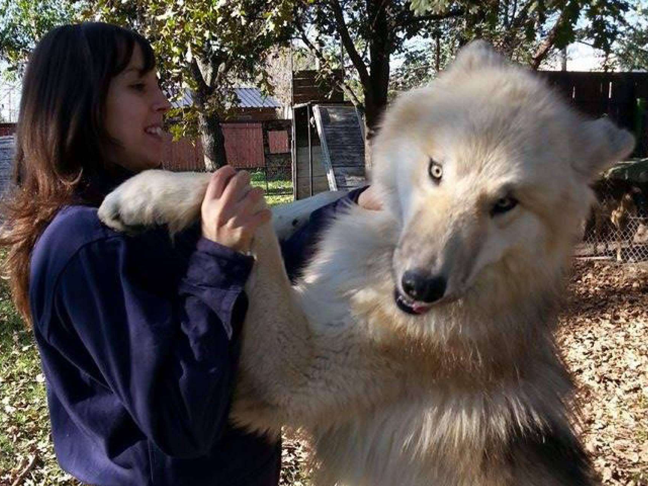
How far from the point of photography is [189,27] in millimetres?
6569

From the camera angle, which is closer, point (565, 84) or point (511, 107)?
point (511, 107)

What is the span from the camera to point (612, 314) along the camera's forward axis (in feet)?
12.3

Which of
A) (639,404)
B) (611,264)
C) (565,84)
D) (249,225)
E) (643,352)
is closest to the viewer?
(249,225)

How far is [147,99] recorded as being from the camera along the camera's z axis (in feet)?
6.13

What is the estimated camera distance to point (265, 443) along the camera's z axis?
1953 millimetres

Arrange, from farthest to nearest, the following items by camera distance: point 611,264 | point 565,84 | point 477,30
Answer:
1. point 477,30
2. point 565,84
3. point 611,264

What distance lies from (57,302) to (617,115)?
116 inches

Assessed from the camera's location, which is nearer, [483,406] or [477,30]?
[483,406]

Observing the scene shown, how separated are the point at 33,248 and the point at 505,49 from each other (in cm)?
521

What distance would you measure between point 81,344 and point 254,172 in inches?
1010

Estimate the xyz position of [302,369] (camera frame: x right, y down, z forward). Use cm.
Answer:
(-6, 38, 192)

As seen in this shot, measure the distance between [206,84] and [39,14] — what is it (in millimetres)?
5831

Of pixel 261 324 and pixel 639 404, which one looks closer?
pixel 261 324

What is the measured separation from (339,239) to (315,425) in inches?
24.4

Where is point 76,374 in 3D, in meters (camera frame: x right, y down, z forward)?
(-0.65, 0.34, 1.67)

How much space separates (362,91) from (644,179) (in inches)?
434

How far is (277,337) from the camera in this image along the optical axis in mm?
1854

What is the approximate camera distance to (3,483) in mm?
4326

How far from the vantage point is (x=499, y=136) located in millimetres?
1906

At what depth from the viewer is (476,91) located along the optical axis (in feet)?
6.77

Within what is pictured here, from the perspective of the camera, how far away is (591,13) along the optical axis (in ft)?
15.1

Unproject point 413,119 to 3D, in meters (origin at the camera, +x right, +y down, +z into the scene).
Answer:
(0.30, -0.41, 2.15)
